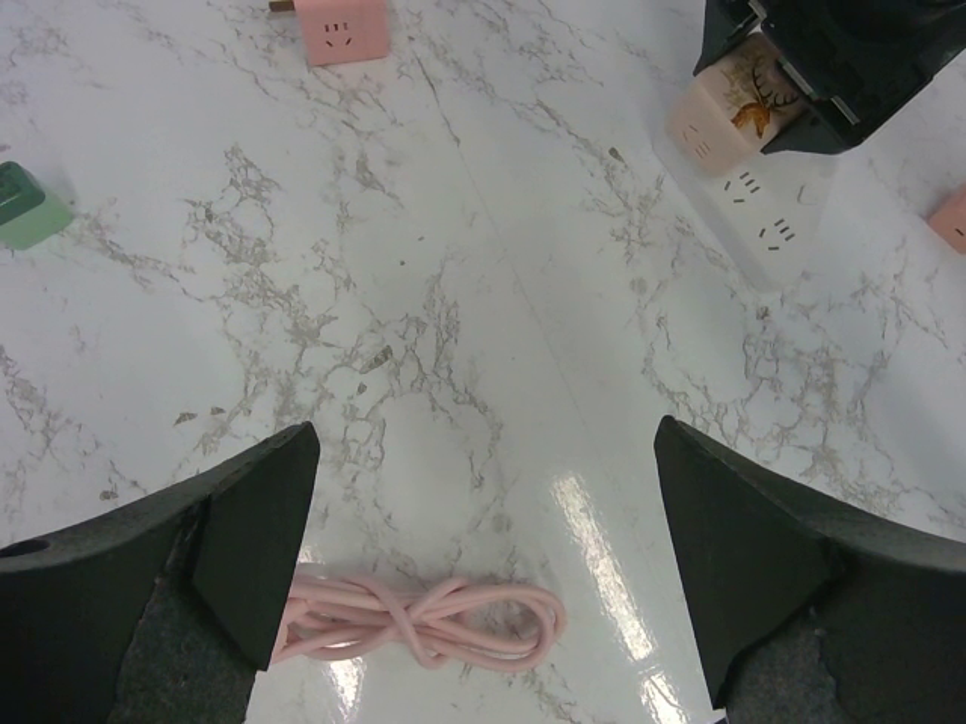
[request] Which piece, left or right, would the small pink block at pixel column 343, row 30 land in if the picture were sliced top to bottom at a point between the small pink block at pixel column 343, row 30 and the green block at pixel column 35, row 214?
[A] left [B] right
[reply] [B]
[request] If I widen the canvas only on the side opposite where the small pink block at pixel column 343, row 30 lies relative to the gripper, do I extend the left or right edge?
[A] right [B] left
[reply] [A]
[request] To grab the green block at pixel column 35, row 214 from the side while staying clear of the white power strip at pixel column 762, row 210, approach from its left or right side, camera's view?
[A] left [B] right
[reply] [A]
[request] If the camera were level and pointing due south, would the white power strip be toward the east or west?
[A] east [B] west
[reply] [B]
